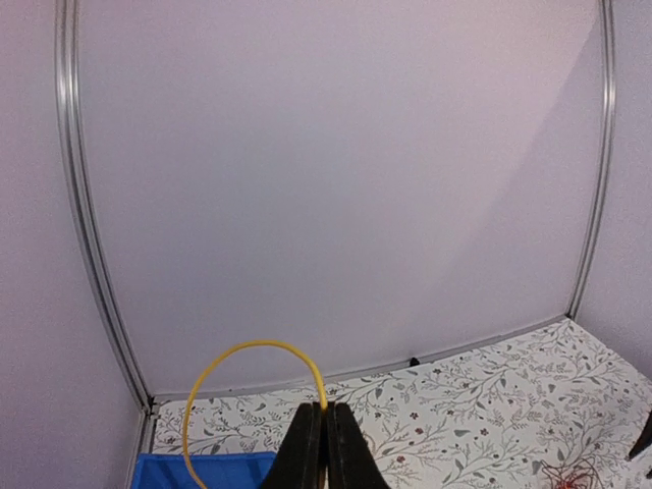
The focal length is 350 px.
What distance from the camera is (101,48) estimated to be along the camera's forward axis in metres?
0.42

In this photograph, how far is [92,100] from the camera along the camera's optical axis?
1.467 ft

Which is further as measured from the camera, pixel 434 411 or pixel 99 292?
pixel 434 411

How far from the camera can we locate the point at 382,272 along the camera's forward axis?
26.52 inches

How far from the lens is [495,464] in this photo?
464 mm

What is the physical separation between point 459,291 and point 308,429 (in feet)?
2.42

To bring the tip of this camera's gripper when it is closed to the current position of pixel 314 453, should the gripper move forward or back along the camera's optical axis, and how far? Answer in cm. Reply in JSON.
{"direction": "back", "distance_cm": 2.8}

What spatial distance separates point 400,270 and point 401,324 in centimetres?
13.4

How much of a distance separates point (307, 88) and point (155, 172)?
282 mm

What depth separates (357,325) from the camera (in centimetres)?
70.5

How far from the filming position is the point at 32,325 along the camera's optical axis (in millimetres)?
329

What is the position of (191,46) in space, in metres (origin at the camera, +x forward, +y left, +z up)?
(0.459, 0.206, 0.302)

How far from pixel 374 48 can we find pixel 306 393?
2.196 feet

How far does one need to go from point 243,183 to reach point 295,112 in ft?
0.47

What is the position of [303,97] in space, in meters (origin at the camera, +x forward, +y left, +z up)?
(0.528, 0.032, 0.230)

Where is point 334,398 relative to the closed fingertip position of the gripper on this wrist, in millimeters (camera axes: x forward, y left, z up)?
(562, -24, -271)

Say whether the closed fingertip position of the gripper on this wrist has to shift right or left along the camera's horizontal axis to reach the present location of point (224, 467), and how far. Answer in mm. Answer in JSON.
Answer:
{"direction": "left", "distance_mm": 140}

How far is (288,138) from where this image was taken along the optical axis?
54.7cm

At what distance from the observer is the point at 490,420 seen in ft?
1.83

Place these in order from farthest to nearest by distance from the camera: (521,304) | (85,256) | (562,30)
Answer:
(521,304) > (562,30) > (85,256)

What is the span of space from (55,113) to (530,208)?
95.7cm

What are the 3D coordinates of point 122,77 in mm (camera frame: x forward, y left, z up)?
(449, 318, 257)

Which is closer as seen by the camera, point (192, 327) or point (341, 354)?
point (192, 327)

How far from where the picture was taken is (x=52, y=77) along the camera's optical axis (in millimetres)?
383

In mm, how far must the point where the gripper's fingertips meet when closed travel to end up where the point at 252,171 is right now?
500

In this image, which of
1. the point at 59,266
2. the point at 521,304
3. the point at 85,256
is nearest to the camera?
the point at 59,266
